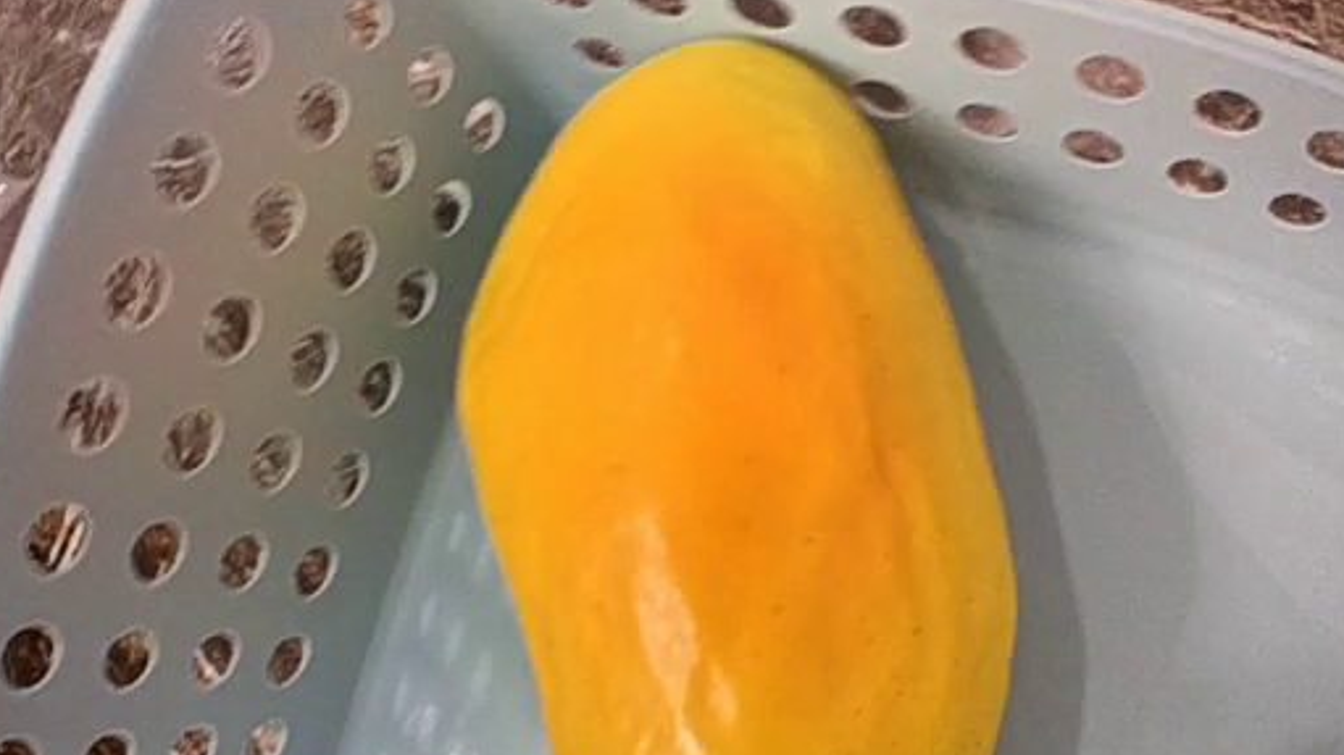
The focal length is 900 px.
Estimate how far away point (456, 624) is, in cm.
14.5
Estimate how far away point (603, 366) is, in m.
0.083
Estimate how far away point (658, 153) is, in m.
0.090
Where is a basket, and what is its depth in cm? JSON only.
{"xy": [222, 672], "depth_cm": 12.1}
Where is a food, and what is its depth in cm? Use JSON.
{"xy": [719, 409], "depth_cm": 8.0}
